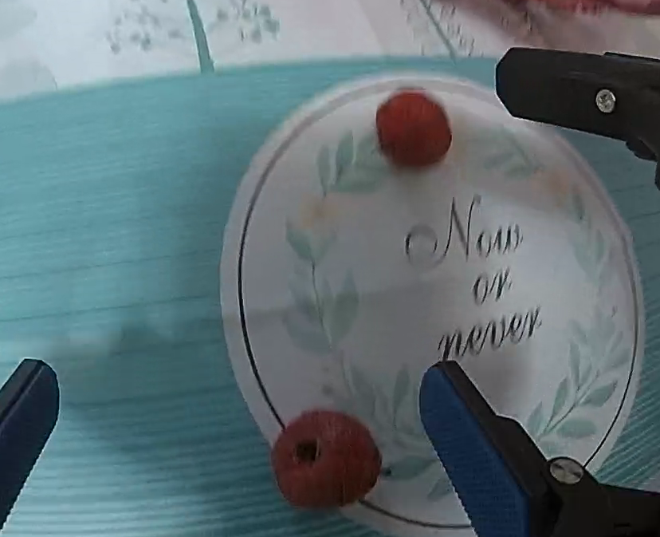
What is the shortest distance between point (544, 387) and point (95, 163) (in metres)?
0.208

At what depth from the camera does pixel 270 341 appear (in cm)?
17.2

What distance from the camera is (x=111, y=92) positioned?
18.9cm

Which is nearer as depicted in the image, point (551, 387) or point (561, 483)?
point (561, 483)

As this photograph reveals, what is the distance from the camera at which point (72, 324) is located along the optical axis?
157 mm

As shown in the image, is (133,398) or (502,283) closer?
(133,398)

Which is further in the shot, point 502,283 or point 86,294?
point 502,283

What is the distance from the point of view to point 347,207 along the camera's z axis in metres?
0.195

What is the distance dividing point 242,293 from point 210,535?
0.288ft

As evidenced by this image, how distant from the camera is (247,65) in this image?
0.208 meters

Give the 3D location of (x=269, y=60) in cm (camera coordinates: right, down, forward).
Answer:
(-2.6, -9.6, 21.1)

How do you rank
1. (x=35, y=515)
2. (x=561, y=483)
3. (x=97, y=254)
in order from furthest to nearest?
1. (x=97, y=254)
2. (x=35, y=515)
3. (x=561, y=483)

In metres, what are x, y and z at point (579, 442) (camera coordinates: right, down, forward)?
(0.112, 0.076, 0.186)

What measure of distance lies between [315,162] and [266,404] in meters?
0.098

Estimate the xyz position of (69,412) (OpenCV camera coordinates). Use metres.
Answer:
(-0.088, 0.052, 0.147)

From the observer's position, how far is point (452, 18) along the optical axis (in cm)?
24.9

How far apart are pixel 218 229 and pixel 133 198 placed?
36 mm

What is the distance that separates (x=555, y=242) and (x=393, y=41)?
127mm

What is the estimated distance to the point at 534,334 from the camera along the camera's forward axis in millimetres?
196

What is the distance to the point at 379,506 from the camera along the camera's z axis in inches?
6.36

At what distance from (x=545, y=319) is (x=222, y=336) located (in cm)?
13.6

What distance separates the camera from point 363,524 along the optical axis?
15.8 cm

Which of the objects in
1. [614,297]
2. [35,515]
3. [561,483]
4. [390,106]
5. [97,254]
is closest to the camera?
[561,483]
